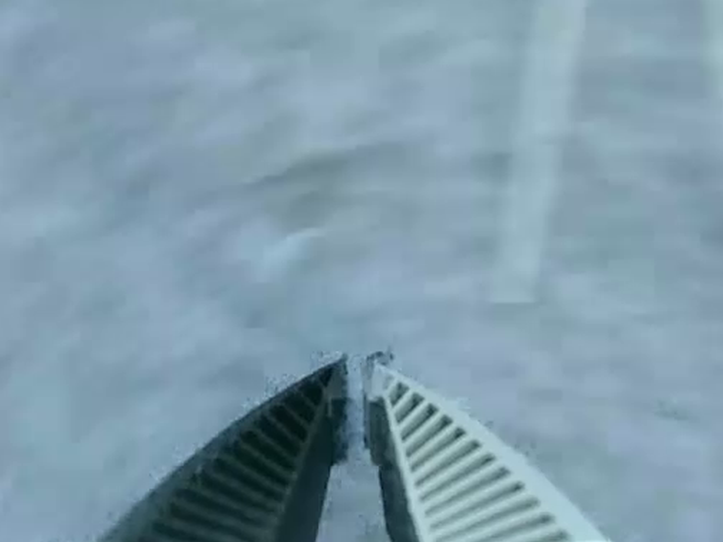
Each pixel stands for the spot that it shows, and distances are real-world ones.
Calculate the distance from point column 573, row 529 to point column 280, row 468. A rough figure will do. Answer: 4 cm
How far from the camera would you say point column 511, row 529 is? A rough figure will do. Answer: 9 cm
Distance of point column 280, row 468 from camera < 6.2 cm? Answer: no
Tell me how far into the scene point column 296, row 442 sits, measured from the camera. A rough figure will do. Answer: 11 cm
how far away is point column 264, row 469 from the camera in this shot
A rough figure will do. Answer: 10 cm
